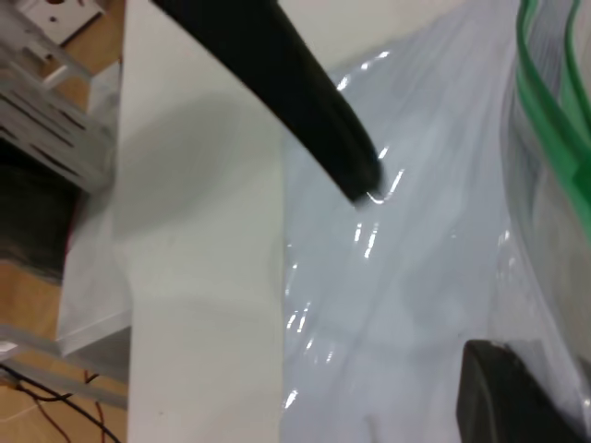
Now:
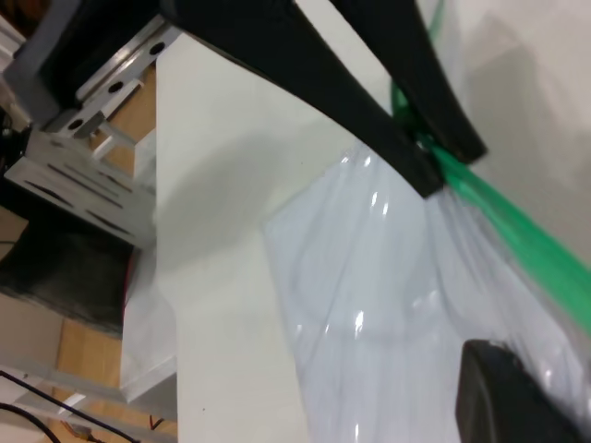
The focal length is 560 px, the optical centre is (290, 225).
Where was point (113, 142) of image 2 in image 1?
[67, 72]
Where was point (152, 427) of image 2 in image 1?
[86, 381]
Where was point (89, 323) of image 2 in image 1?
[25, 266]
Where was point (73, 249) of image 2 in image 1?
[14, 186]
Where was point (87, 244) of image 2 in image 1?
[30, 181]
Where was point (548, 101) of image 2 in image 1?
out of view
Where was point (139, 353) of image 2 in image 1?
[79, 305]
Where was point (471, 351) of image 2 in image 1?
on the gripper
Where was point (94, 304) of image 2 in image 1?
[33, 246]
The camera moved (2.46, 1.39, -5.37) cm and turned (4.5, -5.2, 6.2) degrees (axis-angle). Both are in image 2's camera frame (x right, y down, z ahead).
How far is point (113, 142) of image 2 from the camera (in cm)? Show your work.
Same point in image 1: (67, 72)
Lens distortion: small
Corrected for the turn = (67, 72) rotated by (-4.5, 5.2, -6.2) degrees = (115, 143)
Disparity in x = 115 - 113 = 2 px, too small to triangulate
Depth by eye ≈ 171.1 cm
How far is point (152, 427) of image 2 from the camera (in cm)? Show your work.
Same point in image 1: (86, 381)
Lens distortion: small
Corrected for the turn = (86, 381) rotated by (-4.5, 5.2, -6.2) degrees = (157, 443)
Disparity in y = 443 - 427 = 16 px
Pixels from centre = 443 - 225 = 218 px
Depth = (focal length * move down - pixels from centre * move ahead) / disparity = (560 * 1.39 - 218 * (-5.37)) / 16 = (778.4 - (-1170.66)) / 16 = 1949.06 / 16 = 121.8 cm
